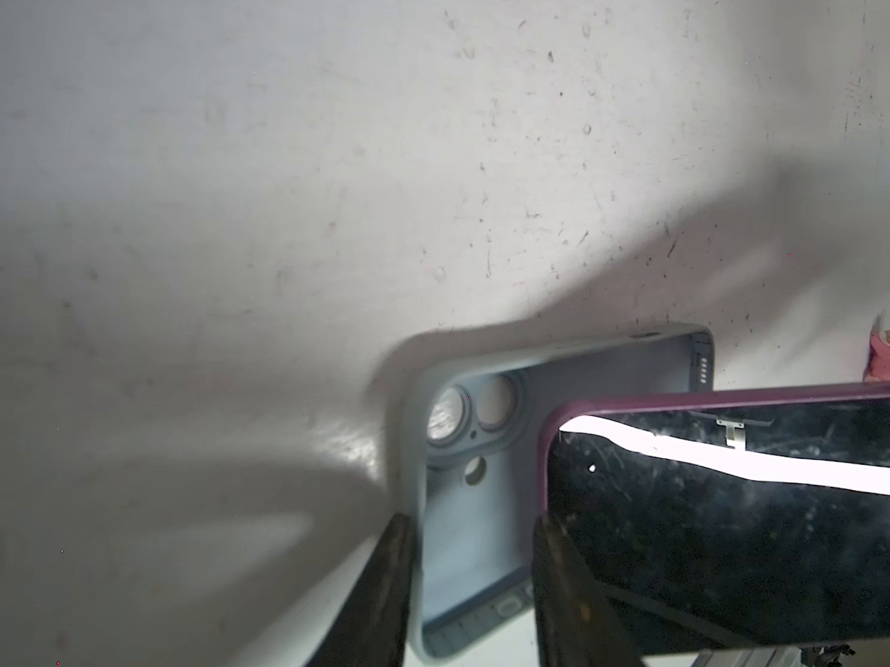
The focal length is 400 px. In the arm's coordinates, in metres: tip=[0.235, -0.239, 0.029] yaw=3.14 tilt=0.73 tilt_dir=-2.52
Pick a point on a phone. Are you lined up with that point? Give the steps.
Phone: pixel (751, 514)
Going straight down, the gripper lands at: (431, 504)
Gap right in the image ≈ 0.069 m
Gap up in the image ≈ -0.003 m
Image right, in the arm's axes = (cos(yaw), sin(yaw)) = (cos(3.14), sin(3.14)) = (-1.000, 0.002)
Image up, in the arm's axes = (-sin(yaw), cos(yaw)) = (-0.002, -1.000)
Move = gap right × image right + gap up × image up = 0.069 × (-1.000, 0.002) + (-0.003) × (-0.002, -1.000) = (-0.069, 0.003) m
Target = tip + move = (0.235, -0.239) + (-0.069, 0.003) = (0.166, -0.236) m
Length of the move = √((-0.069)² + 0.003²) = 0.069 m
Lined up (within 0.02 m)? 0.069 ≥ 0.02, so no
